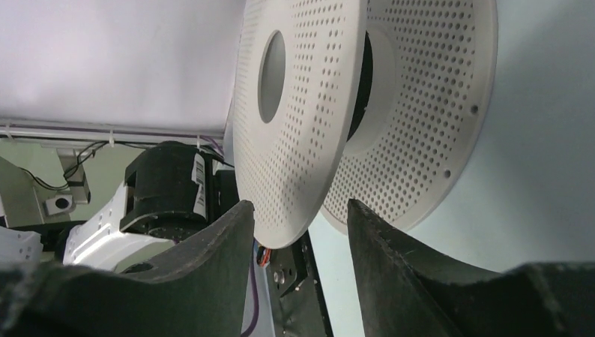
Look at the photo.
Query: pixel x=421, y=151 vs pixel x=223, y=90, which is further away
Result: Pixel x=223, y=90
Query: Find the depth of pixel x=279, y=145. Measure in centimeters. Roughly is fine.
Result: About 17 centimetres
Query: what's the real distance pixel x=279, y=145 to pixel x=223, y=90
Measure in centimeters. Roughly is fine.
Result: About 48 centimetres
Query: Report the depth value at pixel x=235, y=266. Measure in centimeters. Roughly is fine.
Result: About 10 centimetres
